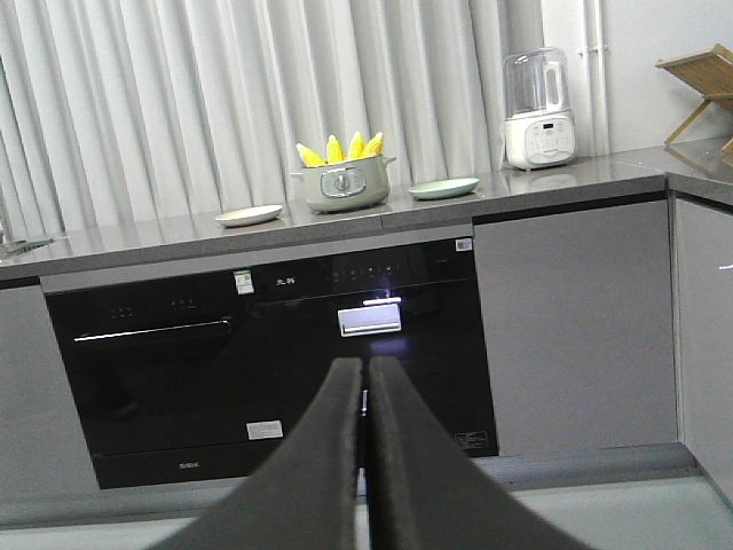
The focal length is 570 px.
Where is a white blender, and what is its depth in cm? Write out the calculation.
Pixel: (540, 111)
Edge pixels: (538, 48), (538, 167)
Apparent size = 167 - 48 = 119 px
True size ≈ 36.8 cm
Distance = focal length × true size / apparent size = 570 × 36.8 / 119 = 176.3 cm
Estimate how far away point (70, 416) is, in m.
1.656
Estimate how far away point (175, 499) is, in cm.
170.2
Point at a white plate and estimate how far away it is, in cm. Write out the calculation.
Pixel: (247, 213)
Edge pixels: (217, 221), (280, 212)
Apparent size = √((280 - 217)² + (221 - 212)²) = 64 px
True size ≈ 20.0 cm
Distance = focal length × true size / apparent size = 570 × 20.0 / 64 = 178.1 cm
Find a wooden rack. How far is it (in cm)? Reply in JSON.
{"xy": [701, 79], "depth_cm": 174.2}
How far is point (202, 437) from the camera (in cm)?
164.2
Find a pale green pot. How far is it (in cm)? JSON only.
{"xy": [339, 187], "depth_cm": 151.9}
